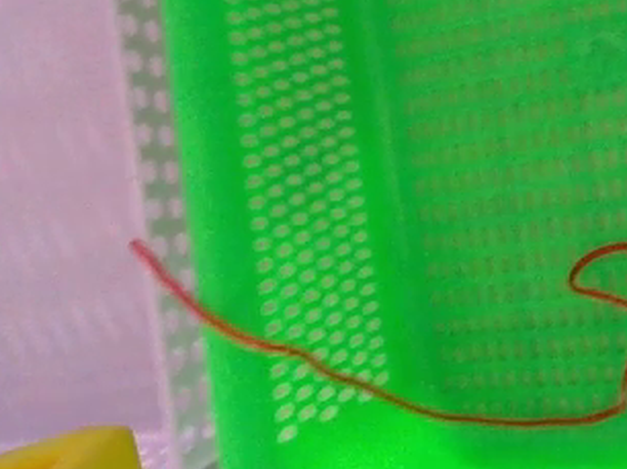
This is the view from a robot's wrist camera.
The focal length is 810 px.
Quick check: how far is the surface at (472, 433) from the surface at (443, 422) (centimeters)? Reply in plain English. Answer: About 1.3 cm.
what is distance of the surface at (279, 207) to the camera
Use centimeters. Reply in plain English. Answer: Depth: 29.1 cm.
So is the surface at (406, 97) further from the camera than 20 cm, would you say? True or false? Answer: True
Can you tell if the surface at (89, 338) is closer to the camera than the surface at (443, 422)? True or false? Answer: False
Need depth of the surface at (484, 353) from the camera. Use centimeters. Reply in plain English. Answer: Its depth is about 33.0 cm.
